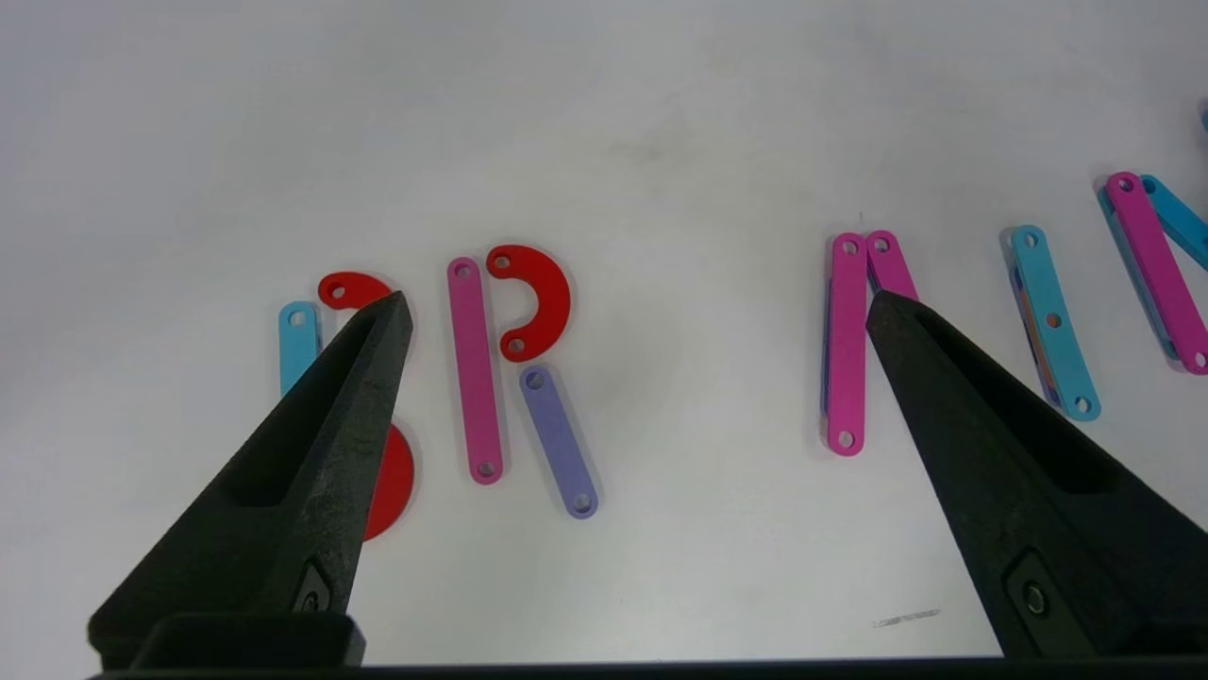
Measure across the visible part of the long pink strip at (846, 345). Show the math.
Real size ~ 13.0 cm
Opposite edges: (845, 455), (848, 233)
Apparent size = sqrt((848 - 845)**2 + (455 - 233)**2) = 222 px
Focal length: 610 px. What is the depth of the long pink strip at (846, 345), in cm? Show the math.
Distance = focal length * real size / apparent size = 610 * 13.0 / 222 = 35.7 cm
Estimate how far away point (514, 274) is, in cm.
35.7
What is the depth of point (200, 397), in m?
0.34
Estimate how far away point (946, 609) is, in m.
0.33
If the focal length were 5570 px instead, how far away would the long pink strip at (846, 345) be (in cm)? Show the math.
Distance = focal length * real size / apparent size = 5570 * 13.0 / 222 = 326.2 cm
